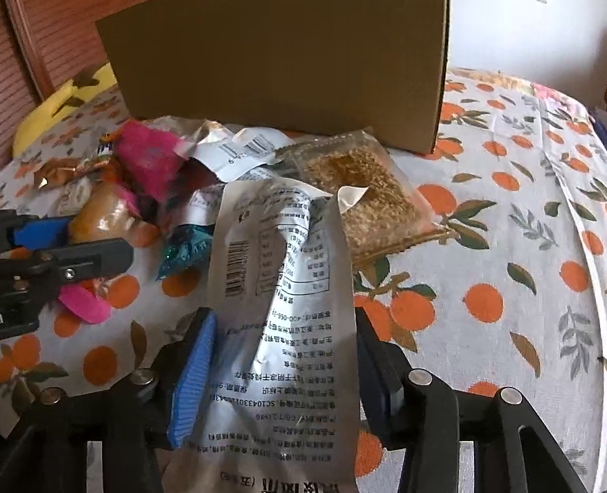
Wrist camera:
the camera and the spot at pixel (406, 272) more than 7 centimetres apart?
yes

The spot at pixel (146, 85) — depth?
25.0 centimetres

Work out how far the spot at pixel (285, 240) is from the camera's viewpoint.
11.9 centimetres

